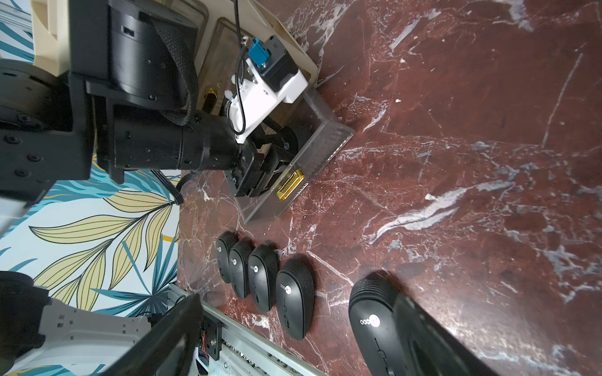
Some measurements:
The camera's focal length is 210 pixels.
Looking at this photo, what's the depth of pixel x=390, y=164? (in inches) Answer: 9.1 in
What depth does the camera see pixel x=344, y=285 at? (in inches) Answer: 10.2 in
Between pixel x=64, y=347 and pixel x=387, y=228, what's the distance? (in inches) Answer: 17.3 in
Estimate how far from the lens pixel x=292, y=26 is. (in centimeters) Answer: 36.5 cm
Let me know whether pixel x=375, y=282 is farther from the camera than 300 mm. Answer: No
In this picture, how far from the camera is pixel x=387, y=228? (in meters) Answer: 0.227 m
